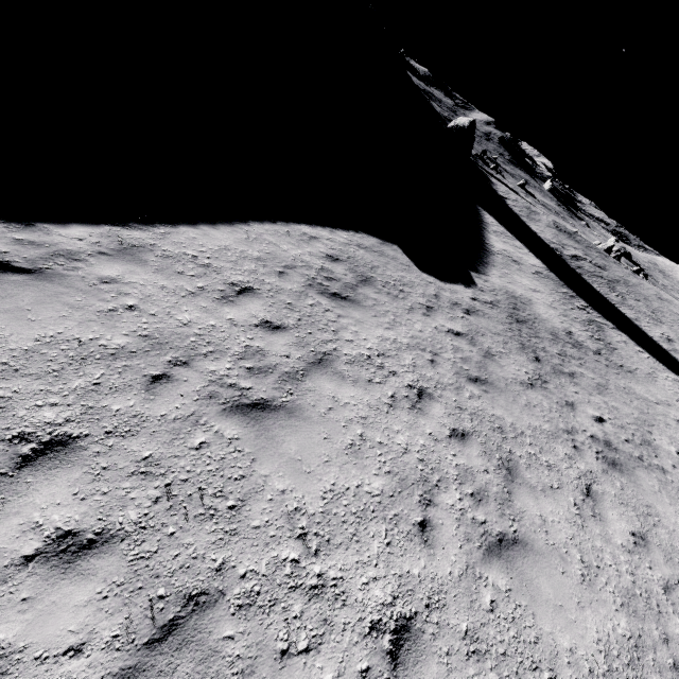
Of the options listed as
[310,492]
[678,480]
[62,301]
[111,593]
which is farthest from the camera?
[678,480]

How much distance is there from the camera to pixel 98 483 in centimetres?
346

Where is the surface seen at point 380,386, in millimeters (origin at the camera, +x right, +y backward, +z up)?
(783, -6504, -904)

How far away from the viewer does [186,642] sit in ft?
9.53

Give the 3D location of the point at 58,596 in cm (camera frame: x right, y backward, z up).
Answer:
(-232, -280, -212)

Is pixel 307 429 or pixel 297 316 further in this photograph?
pixel 297 316

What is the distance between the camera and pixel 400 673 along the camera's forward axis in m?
3.31

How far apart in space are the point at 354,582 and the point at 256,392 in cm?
274

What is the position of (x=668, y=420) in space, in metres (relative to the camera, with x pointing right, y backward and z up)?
(12.96, -13.36, -3.19)

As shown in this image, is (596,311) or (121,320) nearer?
(121,320)

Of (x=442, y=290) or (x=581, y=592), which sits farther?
(x=442, y=290)

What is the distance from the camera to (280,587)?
3.47 meters

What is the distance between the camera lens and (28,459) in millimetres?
3369

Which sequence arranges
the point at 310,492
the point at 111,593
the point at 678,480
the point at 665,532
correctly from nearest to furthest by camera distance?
the point at 111,593 → the point at 310,492 → the point at 665,532 → the point at 678,480

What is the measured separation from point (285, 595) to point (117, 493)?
2.00 m

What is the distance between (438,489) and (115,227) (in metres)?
7.51

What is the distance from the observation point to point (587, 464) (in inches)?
312

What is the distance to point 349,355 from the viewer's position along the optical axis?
680 cm

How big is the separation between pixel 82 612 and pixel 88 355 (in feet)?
9.32

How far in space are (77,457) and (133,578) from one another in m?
1.36

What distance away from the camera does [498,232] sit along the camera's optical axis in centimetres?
2472

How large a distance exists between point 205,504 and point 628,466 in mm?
10412

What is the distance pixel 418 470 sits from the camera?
5.36m
